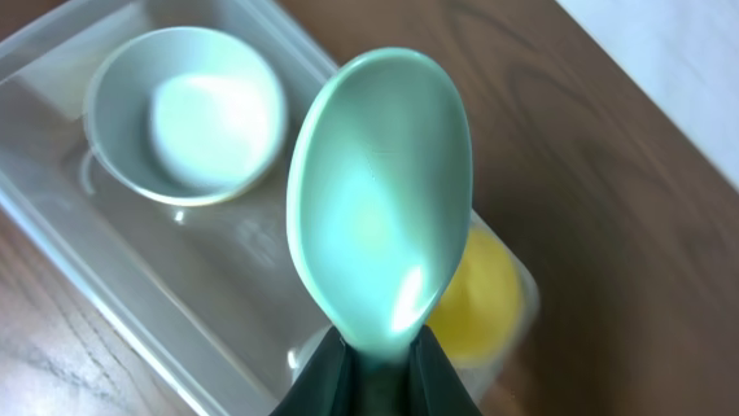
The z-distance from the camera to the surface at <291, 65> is 11.1 inches.
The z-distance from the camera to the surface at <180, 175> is 12.1 inches.
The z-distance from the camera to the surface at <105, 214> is 12.3 inches.
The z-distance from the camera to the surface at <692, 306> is 15.6 inches.
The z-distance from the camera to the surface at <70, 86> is 10.7 inches.
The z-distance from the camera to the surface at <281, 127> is 11.2 inches.
